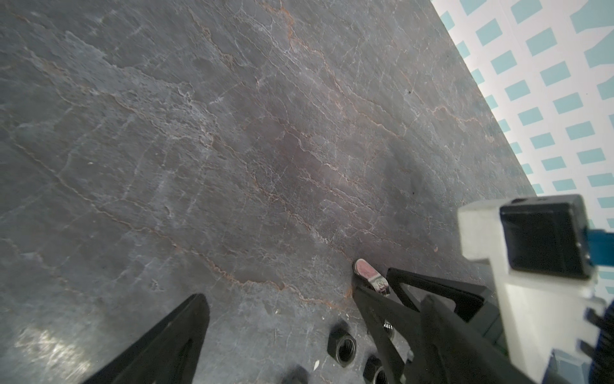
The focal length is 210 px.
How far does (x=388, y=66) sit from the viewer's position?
281 mm

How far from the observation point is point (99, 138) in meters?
0.127

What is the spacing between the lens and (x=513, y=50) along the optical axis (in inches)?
15.18

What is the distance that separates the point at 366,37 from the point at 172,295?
0.313 meters

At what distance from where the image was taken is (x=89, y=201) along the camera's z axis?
0.120 metres

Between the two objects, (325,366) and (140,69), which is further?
(325,366)

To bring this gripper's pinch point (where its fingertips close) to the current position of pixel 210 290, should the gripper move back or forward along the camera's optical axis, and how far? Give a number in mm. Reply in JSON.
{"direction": "forward", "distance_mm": 48}

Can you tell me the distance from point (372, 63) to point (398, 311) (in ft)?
0.827

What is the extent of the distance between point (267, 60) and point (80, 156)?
14.7cm

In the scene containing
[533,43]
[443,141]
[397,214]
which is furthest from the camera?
[533,43]

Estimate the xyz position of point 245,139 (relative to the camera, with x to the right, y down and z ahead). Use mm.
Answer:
(-53, -34, 171)

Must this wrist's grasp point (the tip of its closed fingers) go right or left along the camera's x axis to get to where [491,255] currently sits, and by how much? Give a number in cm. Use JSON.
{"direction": "right", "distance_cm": 9.3}

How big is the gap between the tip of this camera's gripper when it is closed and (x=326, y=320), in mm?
103

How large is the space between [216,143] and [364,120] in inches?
6.29

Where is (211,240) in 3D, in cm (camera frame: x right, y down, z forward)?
(-6.9, 3.5, 14.7)

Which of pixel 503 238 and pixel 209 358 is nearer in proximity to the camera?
pixel 503 238

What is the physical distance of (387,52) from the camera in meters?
0.286

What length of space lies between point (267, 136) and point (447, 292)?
7.36 inches

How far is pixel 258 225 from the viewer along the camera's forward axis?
0.541ft

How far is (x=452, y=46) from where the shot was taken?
0.389m

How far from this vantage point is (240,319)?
14.8 centimetres

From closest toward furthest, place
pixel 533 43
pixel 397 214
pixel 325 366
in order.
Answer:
pixel 325 366 → pixel 397 214 → pixel 533 43

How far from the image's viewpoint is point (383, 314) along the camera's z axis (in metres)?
0.158

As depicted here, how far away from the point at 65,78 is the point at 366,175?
0.233 meters

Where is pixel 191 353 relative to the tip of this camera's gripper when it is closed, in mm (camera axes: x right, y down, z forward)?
(-50, 15, -4)

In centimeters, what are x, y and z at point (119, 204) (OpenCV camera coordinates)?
(-11.4, 1.0, 12.7)

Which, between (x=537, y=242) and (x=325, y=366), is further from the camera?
(x=325, y=366)
